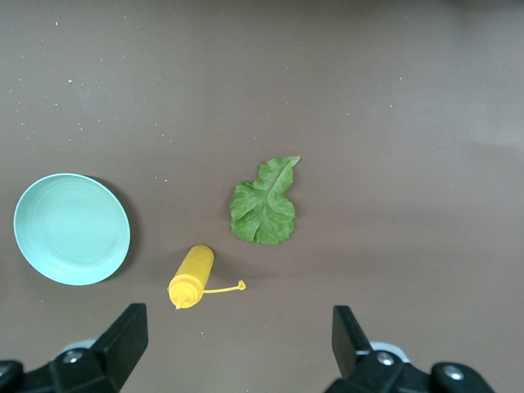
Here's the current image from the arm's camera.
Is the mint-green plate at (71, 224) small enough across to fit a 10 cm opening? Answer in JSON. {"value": false}
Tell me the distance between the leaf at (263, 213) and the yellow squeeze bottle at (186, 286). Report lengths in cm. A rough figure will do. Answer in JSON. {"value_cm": 19}
